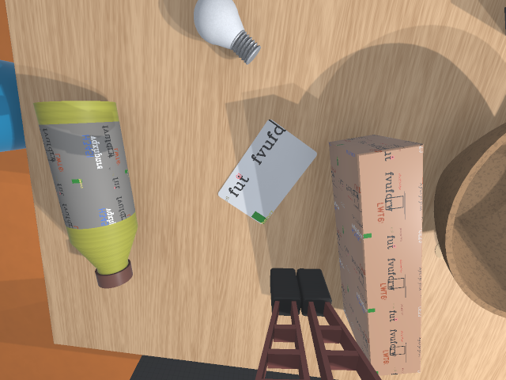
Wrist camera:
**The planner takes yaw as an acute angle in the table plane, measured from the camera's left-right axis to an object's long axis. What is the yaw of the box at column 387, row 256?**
80°

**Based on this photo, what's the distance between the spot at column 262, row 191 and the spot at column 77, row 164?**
15 cm

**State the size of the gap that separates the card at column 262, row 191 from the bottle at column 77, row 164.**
8 cm

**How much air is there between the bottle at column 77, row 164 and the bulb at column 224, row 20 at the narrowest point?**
9 cm

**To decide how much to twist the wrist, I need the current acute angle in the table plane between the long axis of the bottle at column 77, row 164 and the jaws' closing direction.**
87°

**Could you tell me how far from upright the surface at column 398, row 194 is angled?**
90°

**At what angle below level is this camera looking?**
73°

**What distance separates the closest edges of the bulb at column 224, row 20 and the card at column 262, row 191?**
5 cm

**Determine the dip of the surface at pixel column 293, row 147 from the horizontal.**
0°

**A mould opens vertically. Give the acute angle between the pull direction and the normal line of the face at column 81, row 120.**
35°

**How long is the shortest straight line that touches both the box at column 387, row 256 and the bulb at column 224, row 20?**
9 cm

